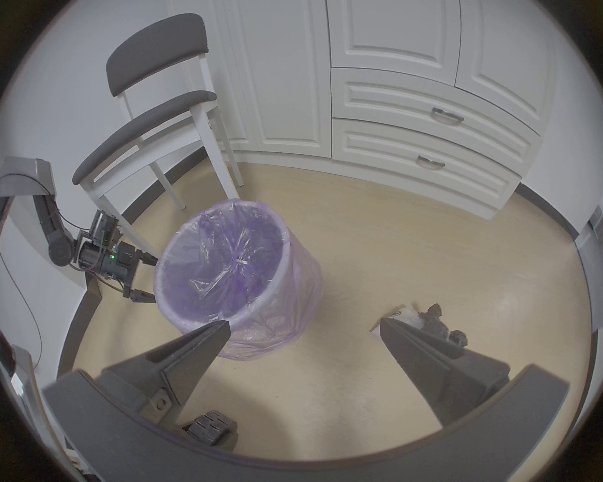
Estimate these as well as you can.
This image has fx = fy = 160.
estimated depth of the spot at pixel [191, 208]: 71.2 centimeters.
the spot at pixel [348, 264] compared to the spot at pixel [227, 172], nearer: The spot at pixel [227, 172].
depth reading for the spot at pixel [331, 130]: 57.3 centimeters.
